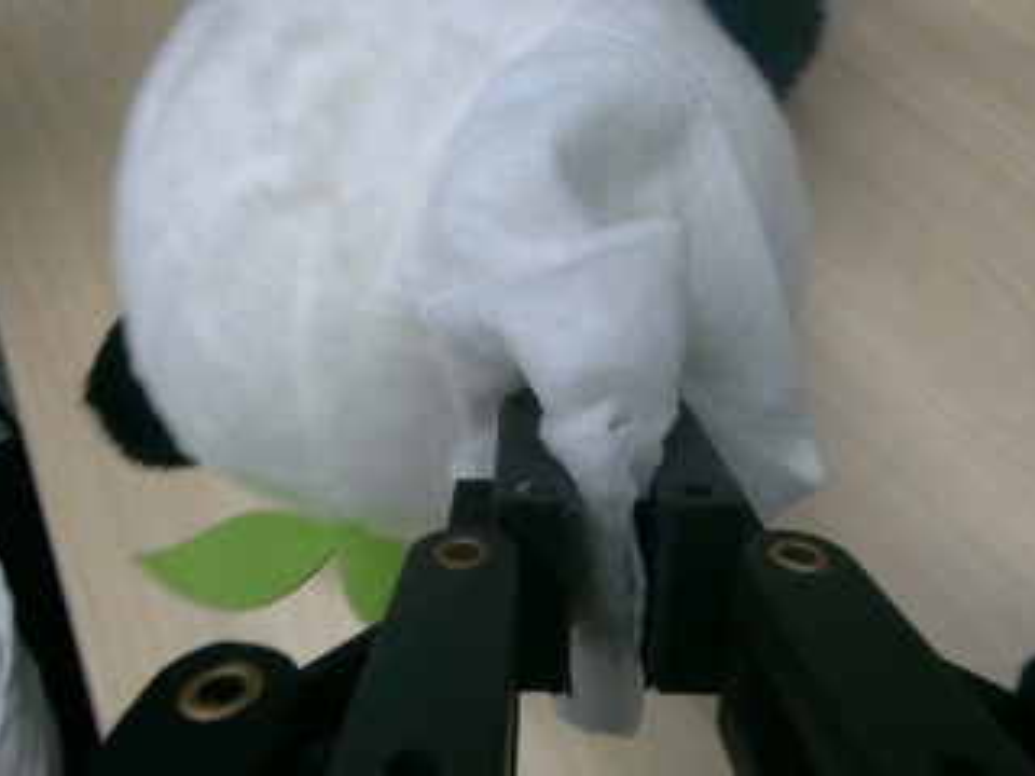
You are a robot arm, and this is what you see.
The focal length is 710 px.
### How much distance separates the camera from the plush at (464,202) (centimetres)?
8.7

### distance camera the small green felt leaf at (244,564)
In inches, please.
7.3

